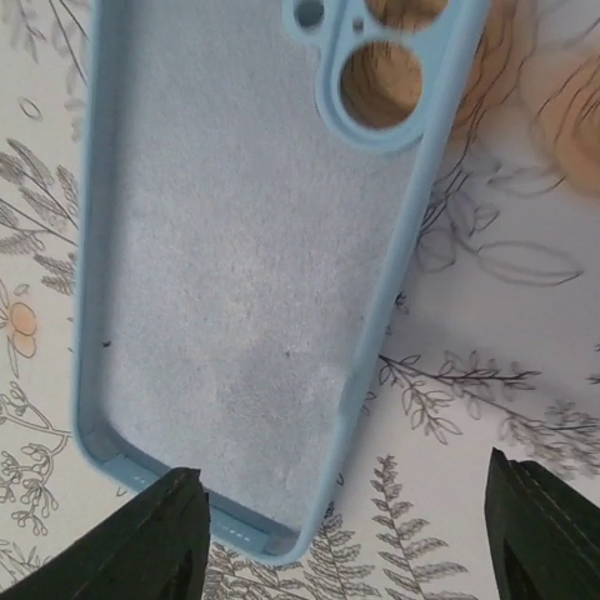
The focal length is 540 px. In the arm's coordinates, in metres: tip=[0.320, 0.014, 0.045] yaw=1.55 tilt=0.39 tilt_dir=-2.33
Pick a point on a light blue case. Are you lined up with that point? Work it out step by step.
Light blue case: pixel (256, 199)
Going straight down, the gripper lands at: (400, 422)
Offset right in the picture ~ -0.034 m
Offset up in the picture ~ 0.052 m
Picture right, in the arm's axes = (cos(yaw), sin(yaw)) = (cos(1.55), sin(1.55)) = (0.021, 1.000)
Picture up, in the arm's axes = (-sin(yaw), cos(yaw)) = (-1.000, 0.021)
Move = offset right * picture right + offset up * picture up = -0.034 * (0.021, 1.000) + 0.052 * (-1.000, 0.021) = (-0.053, -0.033) m
Goal = tip + move = (0.320, 0.014) + (-0.053, -0.033) = (0.267, -0.019) m
Length of the move = sqrt((-0.053)**2 + (-0.033)**2) = 0.062 m
Lined up (within 0.02 m)? 0.062 >= 0.02, so no
